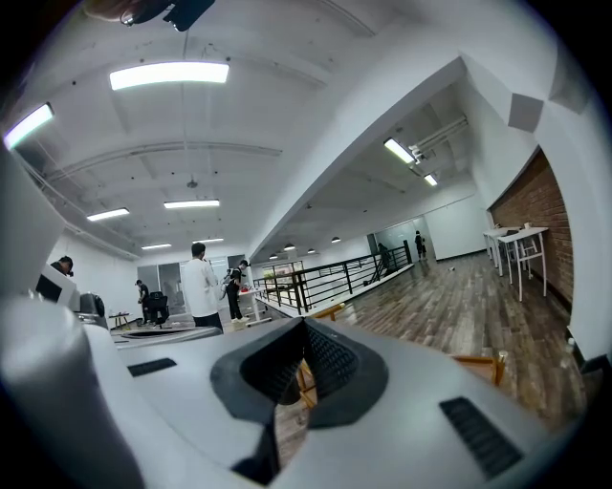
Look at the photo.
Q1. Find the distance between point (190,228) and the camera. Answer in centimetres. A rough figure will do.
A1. 539

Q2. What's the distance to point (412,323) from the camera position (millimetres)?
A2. 1508

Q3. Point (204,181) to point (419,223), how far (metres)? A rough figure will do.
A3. 7.10

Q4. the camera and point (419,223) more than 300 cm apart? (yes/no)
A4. yes

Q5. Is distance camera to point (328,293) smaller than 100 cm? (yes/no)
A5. no

